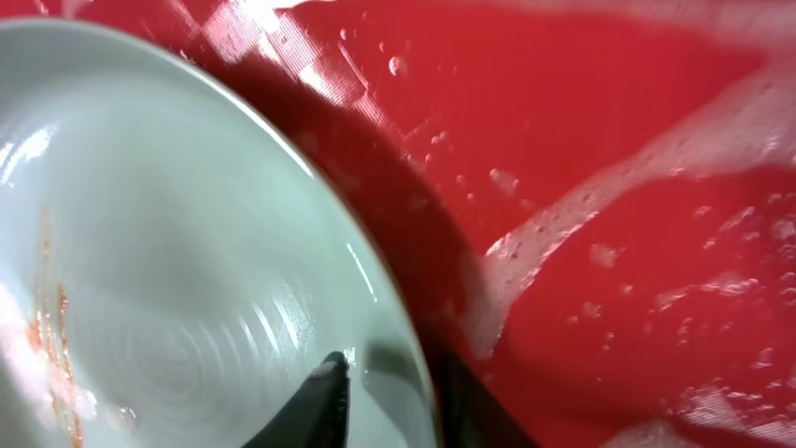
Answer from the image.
**Which way in the onboard image, up or down, gets the tool pointing at the plate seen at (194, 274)?**
Up

**From the jaws, how far left or right is the plate? No need to be exact. Spell it out.**
Six centimetres to the left

